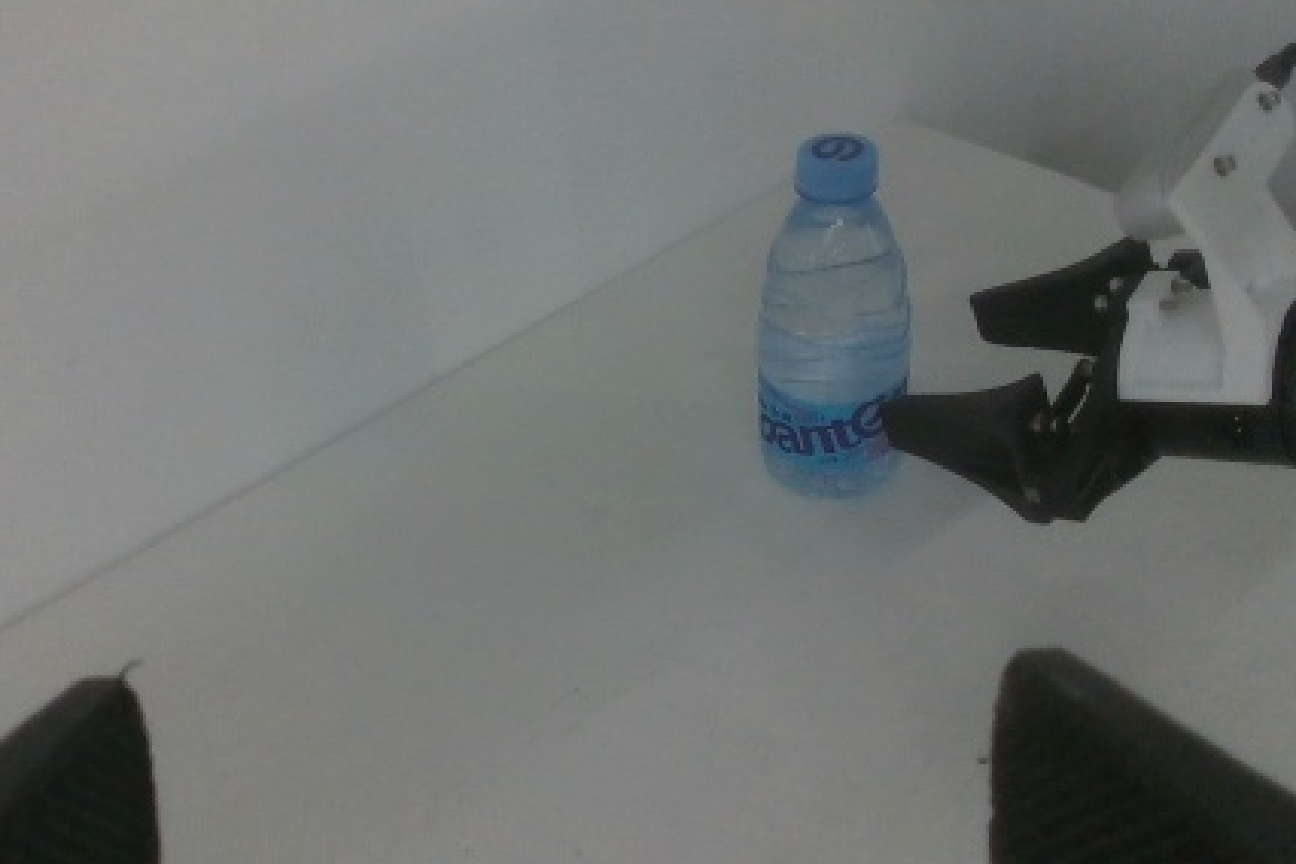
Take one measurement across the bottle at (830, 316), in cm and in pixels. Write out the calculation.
Physical size ≈ 5.9 cm
Endpoints: (762, 316), (908, 316)
Size in the image = 908 - 762 = 146 px
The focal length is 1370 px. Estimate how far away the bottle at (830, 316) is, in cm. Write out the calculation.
Depth = focal length · physical size / size in the image = 1370 · 5.9 / 146 = 55.4 cm
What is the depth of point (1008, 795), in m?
0.12
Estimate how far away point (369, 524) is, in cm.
65.4
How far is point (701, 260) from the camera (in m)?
0.78
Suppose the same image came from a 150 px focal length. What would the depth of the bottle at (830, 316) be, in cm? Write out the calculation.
Depth = focal length · physical size / size in the image = 150 · 5.9 / 146 = 6.1 cm
